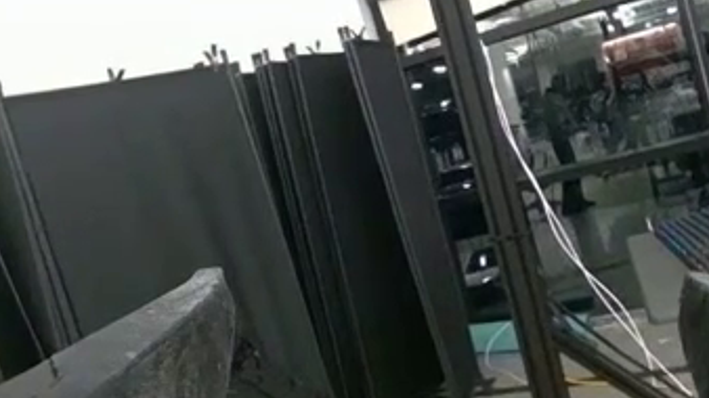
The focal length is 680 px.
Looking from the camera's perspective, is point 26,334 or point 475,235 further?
point 475,235

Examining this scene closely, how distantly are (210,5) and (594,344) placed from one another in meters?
2.848

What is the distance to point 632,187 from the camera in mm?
3405

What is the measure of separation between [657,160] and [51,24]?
2.956 metres

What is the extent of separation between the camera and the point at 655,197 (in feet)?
11.146

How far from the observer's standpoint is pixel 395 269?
3.065m

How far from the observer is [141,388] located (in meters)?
0.077

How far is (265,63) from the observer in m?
2.833

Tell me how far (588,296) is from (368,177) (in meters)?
1.368

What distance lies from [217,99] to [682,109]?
229.3 cm

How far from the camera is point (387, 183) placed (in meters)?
2.839

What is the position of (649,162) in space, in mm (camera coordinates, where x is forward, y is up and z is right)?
(3377, 189, 1513)

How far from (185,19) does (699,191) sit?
8.730 feet

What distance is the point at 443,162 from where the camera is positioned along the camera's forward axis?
135.43 inches

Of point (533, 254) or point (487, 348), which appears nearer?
point (533, 254)

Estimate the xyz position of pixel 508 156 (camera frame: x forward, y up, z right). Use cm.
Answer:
(75.8, 4.9, 17.5)

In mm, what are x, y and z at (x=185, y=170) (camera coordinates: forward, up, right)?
(2515, 105, -606)

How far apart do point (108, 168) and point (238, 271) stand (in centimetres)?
59.1

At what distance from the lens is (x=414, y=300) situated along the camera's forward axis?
311.7 centimetres

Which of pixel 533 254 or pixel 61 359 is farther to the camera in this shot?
pixel 533 254

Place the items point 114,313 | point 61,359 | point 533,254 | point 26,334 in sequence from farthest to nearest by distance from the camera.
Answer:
point 26,334 → point 114,313 → point 533,254 → point 61,359

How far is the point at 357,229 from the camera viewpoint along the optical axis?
2965 mm

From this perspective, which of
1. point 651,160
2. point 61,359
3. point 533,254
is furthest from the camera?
point 651,160
